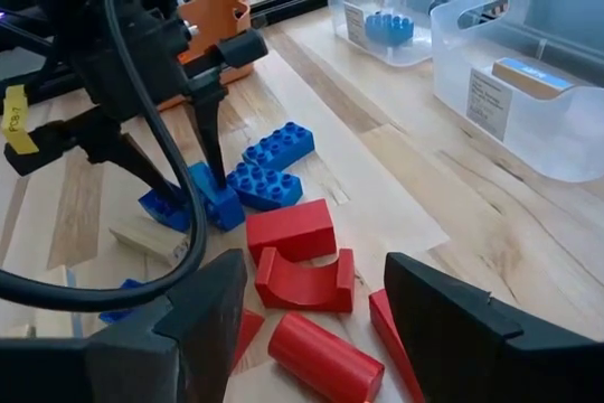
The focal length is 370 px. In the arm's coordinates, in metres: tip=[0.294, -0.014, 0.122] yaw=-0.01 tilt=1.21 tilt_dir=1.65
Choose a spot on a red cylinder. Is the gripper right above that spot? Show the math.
Red cylinder: pixel (340, 371)
Where the gripper would land: (354, 397)
Error right in the picture ≈ -0.005 m
Error up in the picture ≈ 0.012 m
Picture right, in the arm's axes = (cos(yaw), sin(yaw)) = (cos(-0.01), sin(-0.01)) = (1.000, -0.010)
Picture up, in the arm's axes = (-sin(yaw), cos(yaw)) = (0.010, 1.000)
Move = error right × picture right + error up × picture up = -0.005 × (1.000, -0.010) + 0.012 × (0.010, 1.000) = (-0.005, 0.012) m
New position = tip + move = (0.294, -0.014) + (-0.005, 0.012) = (0.289, -0.002) m
Distance to move = √((-0.005)² + 0.012²) = 0.013 m
Lined up (within 0.02 m)? 0.013 < 0.02, so yes
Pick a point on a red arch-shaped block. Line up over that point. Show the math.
Red arch-shaped block: pixel (295, 287)
Where the gripper would land: (354, 397)
Error right in the picture ≈ -0.030 m
Error up in the picture ≈ 0.075 m
Picture right, in the arm's axes = (cos(yaw), sin(yaw)) = (cos(-0.01), sin(-0.01)) = (1.000, -0.010)
Picture up, in the arm's axes = (-sin(yaw), cos(yaw)) = (0.010, 1.000)
Move = error right × picture right + error up × picture up = -0.030 × (1.000, -0.010) + 0.075 × (0.010, 1.000) = (-0.029, 0.075) m
New position = tip + move = (0.294, -0.014) + (-0.029, 0.075) = (0.265, 0.061) m
Distance to move = √((-0.029)² + 0.075²) = 0.080 m
Lined up before the move (within 0.02 m)? 0.080 ≥ 0.02, so no
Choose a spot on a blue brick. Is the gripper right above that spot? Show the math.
Blue brick: pixel (285, 146)
Where the gripper would land: (354, 397)
Error right in the picture ≈ -0.035 m
Error up in the picture ≈ 0.225 m
Picture right, in the arm's axes = (cos(yaw), sin(yaw)) = (cos(-0.01), sin(-0.01)) = (1.000, -0.010)
Picture up, in the arm's axes = (-sin(yaw), cos(yaw)) = (0.010, 1.000)
Move = error right × picture right + error up × picture up = -0.035 × (1.000, -0.010) + 0.225 × (0.010, 1.000) = (-0.033, 0.225) m
New position = tip + move = (0.294, -0.014) + (-0.033, 0.225) = (0.261, 0.211) m
Distance to move = √((-0.033)² + 0.225²) = 0.227 m
Lined up (within 0.02 m)? 0.227 ≥ 0.02, so no
